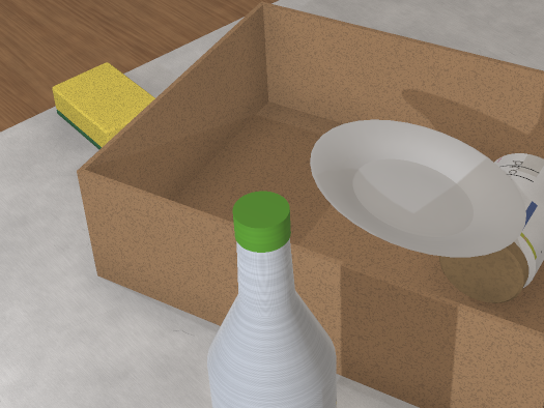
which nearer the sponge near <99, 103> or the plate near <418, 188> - The plate
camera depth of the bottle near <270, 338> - 24.4 inches
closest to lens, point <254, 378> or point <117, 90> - Point <254, 378>
